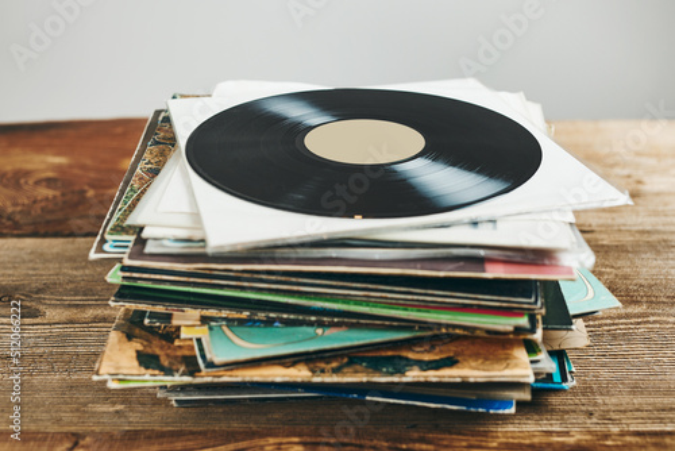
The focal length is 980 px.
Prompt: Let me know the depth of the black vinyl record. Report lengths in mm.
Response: 750 mm.

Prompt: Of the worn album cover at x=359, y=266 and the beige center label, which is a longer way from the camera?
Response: The beige center label is the farther one.

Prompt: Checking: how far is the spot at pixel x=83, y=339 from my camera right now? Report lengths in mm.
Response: The spot at pixel x=83, y=339 sits about 854 mm away.

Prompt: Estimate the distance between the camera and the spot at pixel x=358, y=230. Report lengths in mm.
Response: About 700 mm.

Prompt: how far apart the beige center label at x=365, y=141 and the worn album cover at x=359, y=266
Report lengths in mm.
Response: ~200 mm

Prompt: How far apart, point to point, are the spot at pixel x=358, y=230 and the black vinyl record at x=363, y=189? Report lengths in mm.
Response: Somewhere around 59 mm.

